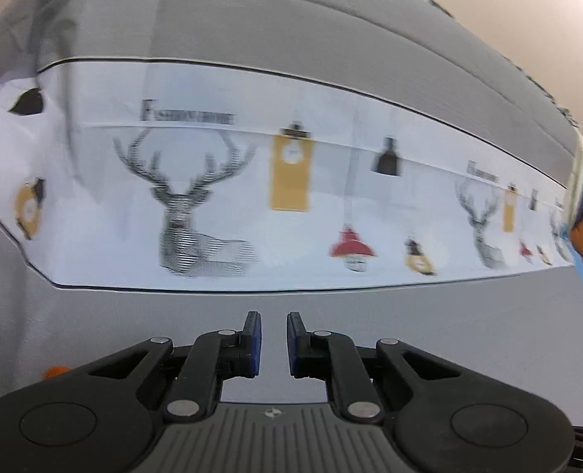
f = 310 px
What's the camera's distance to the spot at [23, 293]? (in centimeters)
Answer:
Around 22.1 centimeters.
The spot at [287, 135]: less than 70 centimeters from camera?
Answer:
Yes.
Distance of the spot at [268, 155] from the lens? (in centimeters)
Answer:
About 43.1 centimeters.
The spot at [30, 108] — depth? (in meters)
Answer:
Estimated at 0.268 meters.
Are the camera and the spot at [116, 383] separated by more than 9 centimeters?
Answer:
No.
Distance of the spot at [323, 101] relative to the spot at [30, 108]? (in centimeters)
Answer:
About 42.4 centimeters apart.
